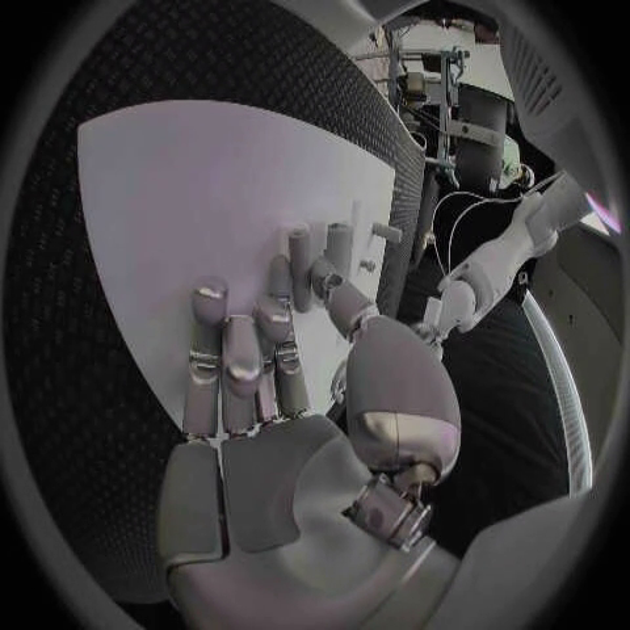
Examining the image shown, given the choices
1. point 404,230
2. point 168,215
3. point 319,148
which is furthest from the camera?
point 404,230

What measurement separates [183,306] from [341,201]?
166 millimetres

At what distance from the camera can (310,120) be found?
0.365ft

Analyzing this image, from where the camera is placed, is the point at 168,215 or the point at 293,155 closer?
the point at 168,215

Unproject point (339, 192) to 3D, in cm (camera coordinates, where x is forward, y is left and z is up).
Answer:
(16.4, -3.0, 10.1)

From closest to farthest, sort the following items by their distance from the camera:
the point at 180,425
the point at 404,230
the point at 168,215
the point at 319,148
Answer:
the point at 168,215 < the point at 180,425 < the point at 319,148 < the point at 404,230

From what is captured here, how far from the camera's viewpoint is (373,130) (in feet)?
0.61

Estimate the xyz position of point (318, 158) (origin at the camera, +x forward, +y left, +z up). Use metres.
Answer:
(0.129, -0.007, 0.107)

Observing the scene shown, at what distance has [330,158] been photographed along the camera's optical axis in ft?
0.46

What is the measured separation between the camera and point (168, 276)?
76mm

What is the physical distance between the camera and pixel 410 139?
12.19 inches

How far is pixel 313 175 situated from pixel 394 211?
278mm

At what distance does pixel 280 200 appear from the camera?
4.60 inches

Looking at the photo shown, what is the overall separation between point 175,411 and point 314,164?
19.0 centimetres

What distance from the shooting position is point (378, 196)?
23.8cm

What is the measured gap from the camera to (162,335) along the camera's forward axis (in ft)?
0.26

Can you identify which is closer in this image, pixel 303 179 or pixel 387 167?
pixel 303 179

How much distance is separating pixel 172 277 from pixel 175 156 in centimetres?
5.2

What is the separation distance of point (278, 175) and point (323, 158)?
54 millimetres

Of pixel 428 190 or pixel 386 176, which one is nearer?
pixel 386 176

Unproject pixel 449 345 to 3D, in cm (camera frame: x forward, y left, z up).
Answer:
(108.4, -106.7, -20.1)

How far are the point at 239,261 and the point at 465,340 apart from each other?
5.269 feet

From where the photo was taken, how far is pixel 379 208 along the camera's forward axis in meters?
0.25
